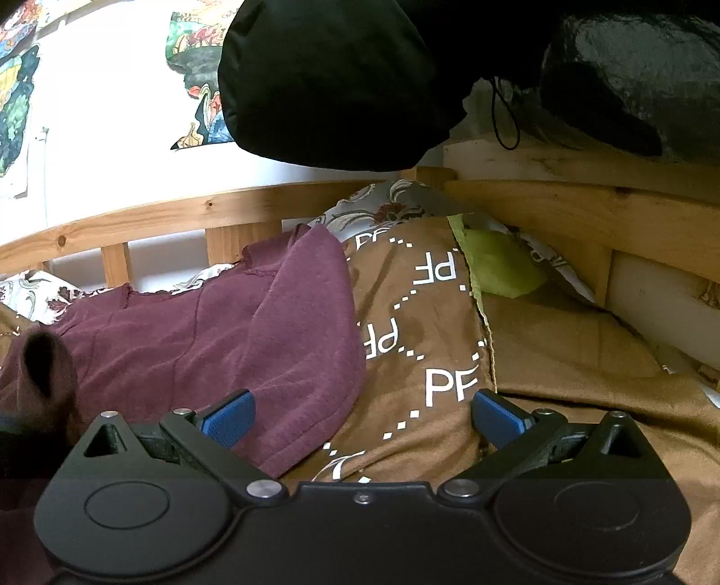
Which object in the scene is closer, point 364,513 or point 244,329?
point 364,513

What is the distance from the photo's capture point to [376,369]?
228 mm

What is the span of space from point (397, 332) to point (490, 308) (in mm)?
78

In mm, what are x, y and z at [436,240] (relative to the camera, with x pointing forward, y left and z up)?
(281, -63, 59)

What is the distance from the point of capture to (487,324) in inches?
8.72

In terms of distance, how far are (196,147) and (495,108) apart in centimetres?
46.6

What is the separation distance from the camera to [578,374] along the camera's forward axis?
0.181 metres

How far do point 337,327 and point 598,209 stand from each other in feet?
0.866

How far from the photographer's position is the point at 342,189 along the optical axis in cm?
50.7

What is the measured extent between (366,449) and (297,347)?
9.7 centimetres

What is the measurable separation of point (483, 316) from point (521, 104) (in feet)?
0.664

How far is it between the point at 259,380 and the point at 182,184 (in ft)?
1.406

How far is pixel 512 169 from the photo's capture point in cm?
37.0

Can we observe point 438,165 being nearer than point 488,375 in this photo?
No

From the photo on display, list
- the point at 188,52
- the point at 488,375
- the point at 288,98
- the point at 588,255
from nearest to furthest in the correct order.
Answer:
the point at 488,375 < the point at 288,98 < the point at 588,255 < the point at 188,52

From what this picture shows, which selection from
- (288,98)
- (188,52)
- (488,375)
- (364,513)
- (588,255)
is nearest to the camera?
(364,513)

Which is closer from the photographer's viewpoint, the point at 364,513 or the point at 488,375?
the point at 364,513

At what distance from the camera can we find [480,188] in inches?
16.56

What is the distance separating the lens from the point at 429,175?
516mm

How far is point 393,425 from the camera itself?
0.582ft

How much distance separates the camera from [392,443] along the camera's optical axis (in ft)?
0.539

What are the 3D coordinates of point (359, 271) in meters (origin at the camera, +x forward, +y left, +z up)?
(0.274, 0.003, 0.031)

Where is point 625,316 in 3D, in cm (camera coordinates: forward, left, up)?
(23.4, -23.6, -0.7)
